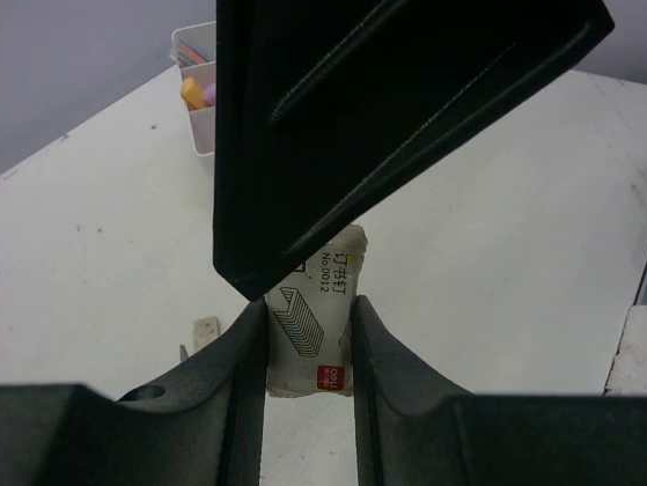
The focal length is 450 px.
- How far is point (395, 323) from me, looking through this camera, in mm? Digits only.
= 377
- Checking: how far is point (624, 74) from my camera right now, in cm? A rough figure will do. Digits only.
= 60
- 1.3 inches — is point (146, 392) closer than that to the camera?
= No.
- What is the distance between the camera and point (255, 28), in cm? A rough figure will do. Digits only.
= 8
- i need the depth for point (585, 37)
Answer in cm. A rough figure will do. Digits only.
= 7
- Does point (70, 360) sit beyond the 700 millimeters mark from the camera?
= No.
